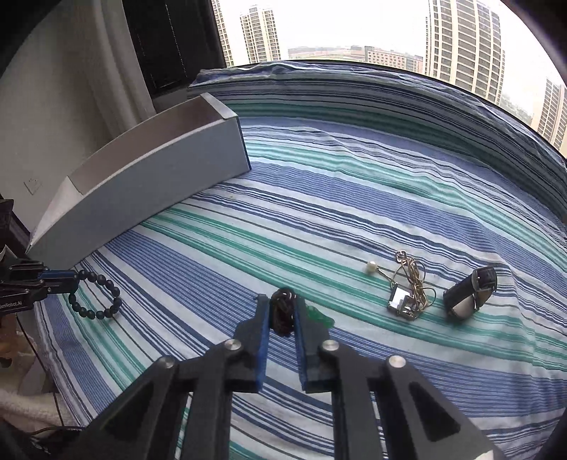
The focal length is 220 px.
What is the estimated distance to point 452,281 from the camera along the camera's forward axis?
7.29 inches

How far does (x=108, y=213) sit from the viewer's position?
0.269 meters

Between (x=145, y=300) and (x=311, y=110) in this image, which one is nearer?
(x=145, y=300)

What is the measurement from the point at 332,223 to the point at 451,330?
18.7cm

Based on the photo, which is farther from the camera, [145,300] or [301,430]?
[145,300]

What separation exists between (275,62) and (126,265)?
0.580 meters

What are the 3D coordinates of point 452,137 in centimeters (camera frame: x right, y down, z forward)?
(37.0, -23.1, 31.5)

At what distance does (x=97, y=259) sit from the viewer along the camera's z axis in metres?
0.281

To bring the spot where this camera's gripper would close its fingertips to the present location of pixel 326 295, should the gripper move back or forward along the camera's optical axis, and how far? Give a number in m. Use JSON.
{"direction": "forward", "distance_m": 0.075}

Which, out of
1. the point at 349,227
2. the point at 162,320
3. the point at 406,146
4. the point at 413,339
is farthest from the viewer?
the point at 406,146

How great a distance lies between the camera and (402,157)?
1.071ft

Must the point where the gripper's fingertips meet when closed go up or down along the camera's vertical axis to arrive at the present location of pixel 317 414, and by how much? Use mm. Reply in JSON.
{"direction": "down", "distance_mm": 105}

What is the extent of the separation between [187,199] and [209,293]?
0.181 meters

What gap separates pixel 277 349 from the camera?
0.180 metres

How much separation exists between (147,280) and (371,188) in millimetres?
329

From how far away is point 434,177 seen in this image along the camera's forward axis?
283 mm

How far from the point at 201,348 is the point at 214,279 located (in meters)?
0.079

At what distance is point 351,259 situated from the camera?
224 millimetres

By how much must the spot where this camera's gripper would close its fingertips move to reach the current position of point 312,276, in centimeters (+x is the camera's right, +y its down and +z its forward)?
(3.1, -0.4, 8.9)

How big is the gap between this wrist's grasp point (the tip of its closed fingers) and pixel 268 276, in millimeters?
97

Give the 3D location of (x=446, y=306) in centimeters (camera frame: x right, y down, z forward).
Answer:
(16.7, 6.3, 16.6)

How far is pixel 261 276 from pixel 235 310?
0.151 feet

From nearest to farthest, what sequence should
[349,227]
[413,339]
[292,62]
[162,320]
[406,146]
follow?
[413,339] → [162,320] → [349,227] → [406,146] → [292,62]

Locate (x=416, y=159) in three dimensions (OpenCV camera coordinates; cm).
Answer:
(24.7, -15.6, 31.9)

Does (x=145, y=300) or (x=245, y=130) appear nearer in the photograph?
(x=145, y=300)

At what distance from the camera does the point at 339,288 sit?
0.206 m

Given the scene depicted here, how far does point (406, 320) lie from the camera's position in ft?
0.570
